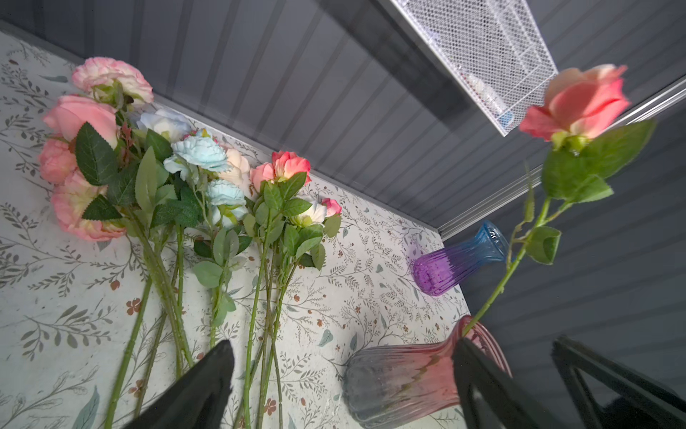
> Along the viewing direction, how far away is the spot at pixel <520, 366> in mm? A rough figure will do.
The spot at pixel <520, 366> has a depth from the camera of 677 mm.
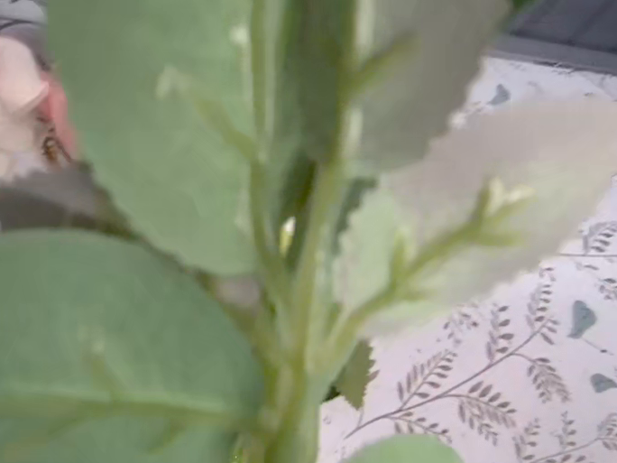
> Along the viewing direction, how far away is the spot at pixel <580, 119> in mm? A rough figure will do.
The spot at pixel <580, 119> has a depth from the camera of 83 mm.
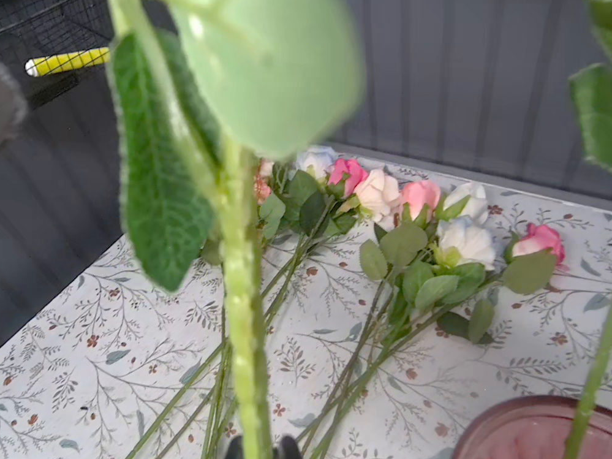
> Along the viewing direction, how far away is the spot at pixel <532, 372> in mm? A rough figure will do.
The spot at pixel <532, 372> has a depth from the camera of 424 mm.
